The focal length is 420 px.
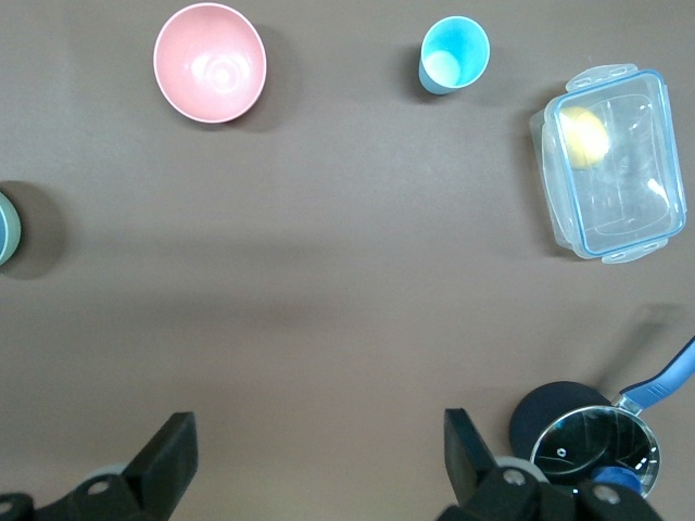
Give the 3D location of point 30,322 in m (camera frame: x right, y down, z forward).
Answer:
(-0.464, 0.088, 0.605)

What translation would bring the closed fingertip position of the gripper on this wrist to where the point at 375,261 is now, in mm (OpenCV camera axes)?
(45, -61, 422)

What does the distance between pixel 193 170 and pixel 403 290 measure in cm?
33.1

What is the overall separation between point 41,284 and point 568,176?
2.385ft

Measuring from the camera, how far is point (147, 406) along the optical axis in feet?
2.052

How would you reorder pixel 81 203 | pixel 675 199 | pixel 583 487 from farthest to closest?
pixel 81 203, pixel 675 199, pixel 583 487

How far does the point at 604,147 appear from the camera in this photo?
52.4 centimetres

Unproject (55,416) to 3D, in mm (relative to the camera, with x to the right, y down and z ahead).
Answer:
(-445, 233, 629)

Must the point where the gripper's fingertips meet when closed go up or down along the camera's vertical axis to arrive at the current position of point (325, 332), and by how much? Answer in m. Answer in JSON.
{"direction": "down", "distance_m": 0.041}

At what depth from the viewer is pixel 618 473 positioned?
0.544 metres

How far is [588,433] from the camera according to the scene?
0.546 meters

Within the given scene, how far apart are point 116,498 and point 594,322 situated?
647mm

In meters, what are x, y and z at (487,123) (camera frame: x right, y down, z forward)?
(0.181, -0.184, 0.553)

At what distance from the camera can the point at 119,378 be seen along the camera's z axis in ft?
2.029

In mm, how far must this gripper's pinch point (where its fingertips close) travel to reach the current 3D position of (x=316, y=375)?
465

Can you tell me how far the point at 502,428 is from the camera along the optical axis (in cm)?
62.9

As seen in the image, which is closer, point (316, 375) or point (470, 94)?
point (470, 94)

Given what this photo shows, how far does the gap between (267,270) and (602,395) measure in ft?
1.721

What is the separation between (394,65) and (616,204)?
337 mm

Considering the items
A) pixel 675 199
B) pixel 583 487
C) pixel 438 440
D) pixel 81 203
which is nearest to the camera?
pixel 583 487

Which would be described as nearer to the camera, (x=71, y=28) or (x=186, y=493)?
(x=71, y=28)

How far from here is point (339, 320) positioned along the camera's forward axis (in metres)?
0.601

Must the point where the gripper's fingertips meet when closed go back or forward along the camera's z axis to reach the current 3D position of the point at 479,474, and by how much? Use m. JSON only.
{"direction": "back", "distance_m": 0.051}

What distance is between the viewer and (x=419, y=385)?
0.618 meters

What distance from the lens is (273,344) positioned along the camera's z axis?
0.608 meters

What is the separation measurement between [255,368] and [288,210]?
0.776 feet
